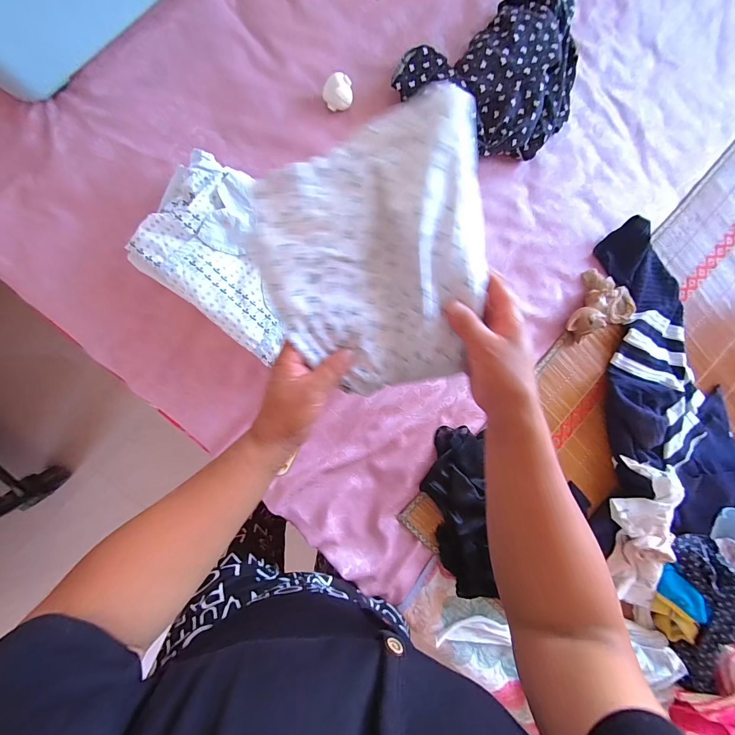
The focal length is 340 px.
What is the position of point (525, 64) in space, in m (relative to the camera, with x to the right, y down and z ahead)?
(0.237, -0.453, 0.506)

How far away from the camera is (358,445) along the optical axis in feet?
1.832

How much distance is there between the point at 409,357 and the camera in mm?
329

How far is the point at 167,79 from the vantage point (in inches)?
18.80

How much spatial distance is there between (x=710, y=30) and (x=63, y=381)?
1746 millimetres

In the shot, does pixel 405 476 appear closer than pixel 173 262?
No

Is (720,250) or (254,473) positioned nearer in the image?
(254,473)

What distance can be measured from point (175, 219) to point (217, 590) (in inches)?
20.49

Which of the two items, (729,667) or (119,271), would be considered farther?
(729,667)

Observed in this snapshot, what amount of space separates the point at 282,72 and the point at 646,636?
118.8 centimetres

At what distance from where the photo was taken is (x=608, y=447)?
2.064 ft

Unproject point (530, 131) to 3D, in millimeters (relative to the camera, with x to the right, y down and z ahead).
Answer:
(261, -378, 542)

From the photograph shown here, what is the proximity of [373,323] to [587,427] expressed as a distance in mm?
530

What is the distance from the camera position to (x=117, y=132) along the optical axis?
1.547 feet

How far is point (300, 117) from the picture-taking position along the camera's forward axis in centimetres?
52.8

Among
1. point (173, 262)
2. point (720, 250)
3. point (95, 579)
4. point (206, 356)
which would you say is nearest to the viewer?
point (95, 579)

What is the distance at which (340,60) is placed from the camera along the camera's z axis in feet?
1.746

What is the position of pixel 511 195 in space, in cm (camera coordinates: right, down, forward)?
(25.2, -30.1, 58.9)

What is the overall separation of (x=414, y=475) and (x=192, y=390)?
38.6 cm

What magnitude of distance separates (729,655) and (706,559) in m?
0.163

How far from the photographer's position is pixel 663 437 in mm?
608

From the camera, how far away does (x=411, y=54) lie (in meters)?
0.502

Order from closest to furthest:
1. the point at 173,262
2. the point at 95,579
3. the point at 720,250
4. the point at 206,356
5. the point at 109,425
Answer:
the point at 95,579
the point at 173,262
the point at 206,356
the point at 720,250
the point at 109,425
